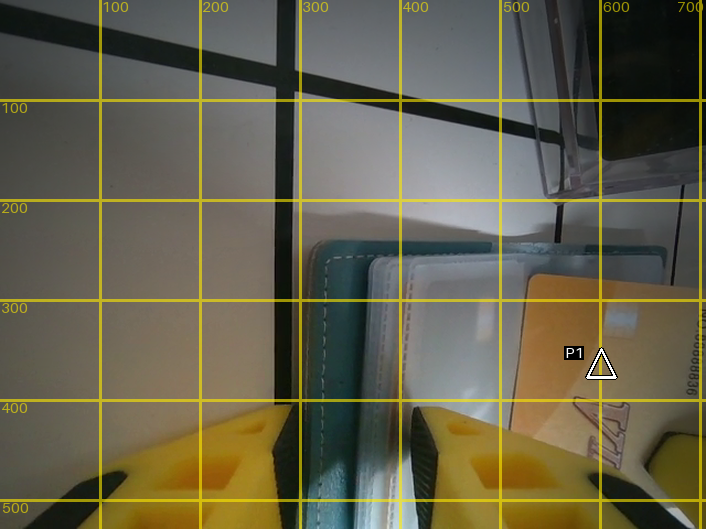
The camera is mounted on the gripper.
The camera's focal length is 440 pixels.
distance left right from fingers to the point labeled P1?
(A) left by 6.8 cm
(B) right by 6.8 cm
B
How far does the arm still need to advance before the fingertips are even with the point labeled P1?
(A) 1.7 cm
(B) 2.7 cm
B
